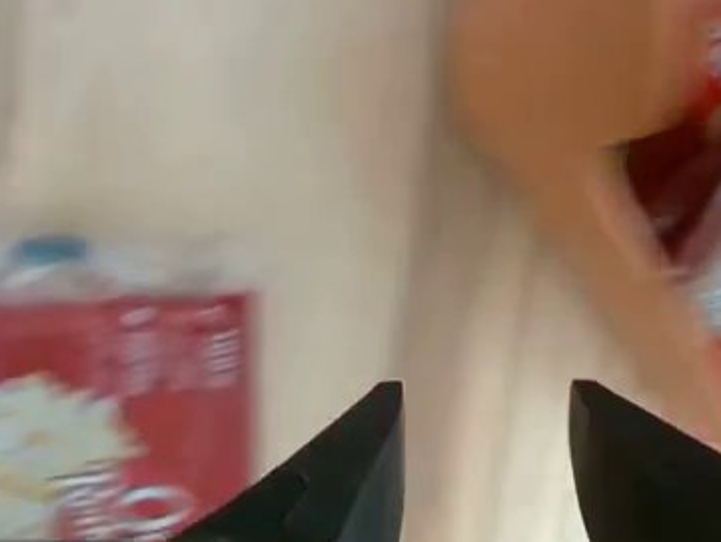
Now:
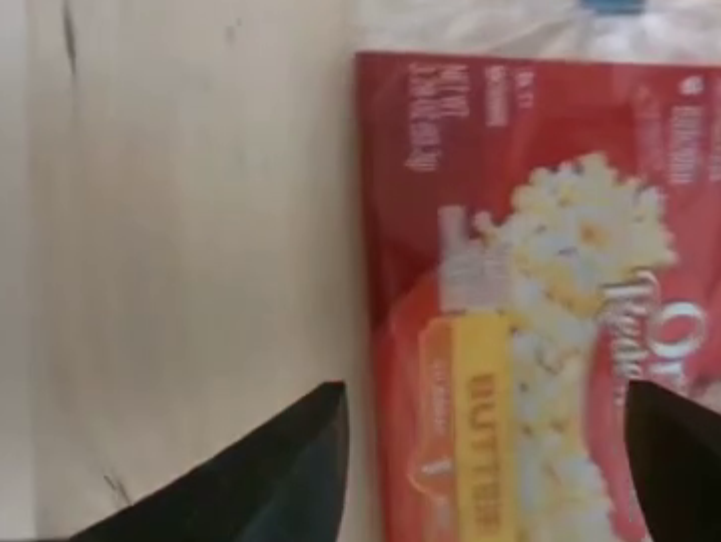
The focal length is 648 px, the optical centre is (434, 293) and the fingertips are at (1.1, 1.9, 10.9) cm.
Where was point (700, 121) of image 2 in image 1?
[151, 343]
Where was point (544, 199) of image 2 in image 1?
out of view
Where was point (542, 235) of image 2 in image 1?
out of view
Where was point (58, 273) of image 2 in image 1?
out of view
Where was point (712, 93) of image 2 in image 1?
[162, 320]
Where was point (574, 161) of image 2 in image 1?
[6, 382]
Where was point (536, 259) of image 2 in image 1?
out of view
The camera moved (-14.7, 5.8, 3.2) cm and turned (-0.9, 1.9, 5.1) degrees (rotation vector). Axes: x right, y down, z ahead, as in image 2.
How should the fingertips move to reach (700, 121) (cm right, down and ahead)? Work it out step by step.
Match in image 1: (151, 343)
Lens distortion: small
With the camera's turn undone = (151, 343) rotated by (0.9, -1.9, -5.1) degrees = (131, 360)
Disparity in x = 131 - 700 = -569 px
Pixels from centre = 131 - 434 = -303 px
Depth = (focal length · move right - pixels from centre · move ahead) / disparity = (648 · (-14.7) - (-303) · 3.2) / (-569) = (-9525.6 - (-969.6)) / (-569) = -8556 / (-569) = 15.0 cm
Right of the camera = (x - centre x) · depth / focal length = (700 - 434) · 15.0 / 648 = 6.2 cm
Down from the camera = (y - centre y) · depth / focal length = (121 - 293) · 15.0 / 648 = -4.0 cm
Offset = (right, down, depth) - fingertips = (6.2, -4.0, 15.0) - (1.1, 1.9, 10.9) = (5.1, -5.9, 4.1) cm
Between the fingers? no
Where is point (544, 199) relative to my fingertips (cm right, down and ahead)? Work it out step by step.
Match in image 1: out of view, so can't triangulate
Depth ≈ 13.0 cm
Right of the camera = (x - centre x) · depth / focal length = (544 - 434) · 13.0 / 648 = 2.2 cm
Down from the camera = (y - centre y) · depth / focal length = (199 - 293) · 13.0 / 648 = -1.9 cm
Offset = (right, down, depth) - fingertips = (2.2, -1.9, 13.0) - (1.1, 1.9, 10.9) = (1.1, -3.8, 2.1) cm
Between the fingers? no
